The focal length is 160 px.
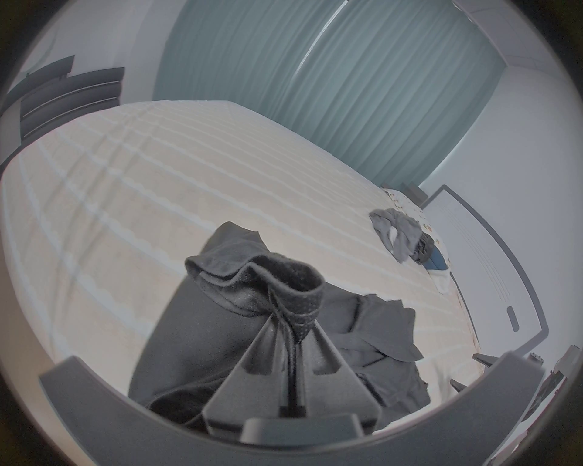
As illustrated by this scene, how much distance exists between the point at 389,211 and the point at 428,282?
0.340m

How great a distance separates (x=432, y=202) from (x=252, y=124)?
64.11 inches

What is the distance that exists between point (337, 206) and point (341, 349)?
0.395 m

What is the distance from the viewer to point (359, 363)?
16.9 cm

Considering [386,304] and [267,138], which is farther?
[267,138]

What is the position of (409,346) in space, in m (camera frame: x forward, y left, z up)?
(0.216, -0.231, -0.218)

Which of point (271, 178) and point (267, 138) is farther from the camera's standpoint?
point (267, 138)

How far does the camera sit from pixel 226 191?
28.1 cm

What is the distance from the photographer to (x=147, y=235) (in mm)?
158

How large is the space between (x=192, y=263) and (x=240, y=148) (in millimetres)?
406

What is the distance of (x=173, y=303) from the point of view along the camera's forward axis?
130 mm

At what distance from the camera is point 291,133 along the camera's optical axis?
1.009 metres

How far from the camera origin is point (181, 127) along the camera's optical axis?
359 millimetres

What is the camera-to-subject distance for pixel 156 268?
0.472ft

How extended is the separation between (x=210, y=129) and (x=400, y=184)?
1857mm

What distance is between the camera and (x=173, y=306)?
0.420ft

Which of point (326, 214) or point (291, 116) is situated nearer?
point (326, 214)

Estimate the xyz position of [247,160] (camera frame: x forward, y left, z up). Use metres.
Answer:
(0.403, 0.116, 0.201)

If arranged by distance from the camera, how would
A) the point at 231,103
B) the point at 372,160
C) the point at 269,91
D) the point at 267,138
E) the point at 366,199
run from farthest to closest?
the point at 372,160
the point at 269,91
the point at 231,103
the point at 366,199
the point at 267,138

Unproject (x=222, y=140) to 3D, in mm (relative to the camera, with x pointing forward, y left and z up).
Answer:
(415, 207, 283)

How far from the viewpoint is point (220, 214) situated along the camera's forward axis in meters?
0.240

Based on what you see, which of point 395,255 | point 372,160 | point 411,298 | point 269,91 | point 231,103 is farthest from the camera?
point 372,160

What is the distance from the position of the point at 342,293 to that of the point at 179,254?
24.4 cm
